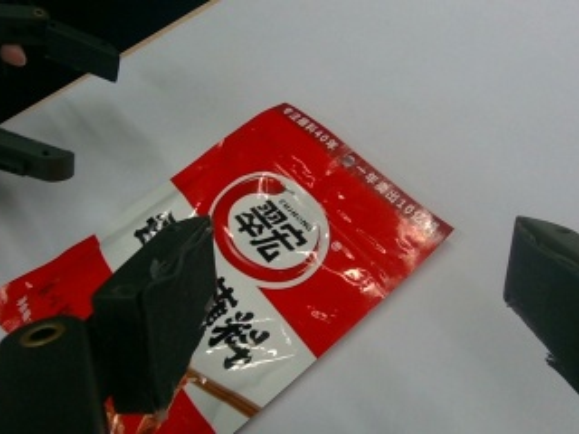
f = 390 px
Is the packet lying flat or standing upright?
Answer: Lying flat
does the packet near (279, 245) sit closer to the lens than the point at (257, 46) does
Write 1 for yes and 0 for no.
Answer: 1
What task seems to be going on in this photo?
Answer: A gripper seems to be positioned to pick up a red and white packet from a white surface.
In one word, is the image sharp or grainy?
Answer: Grainy
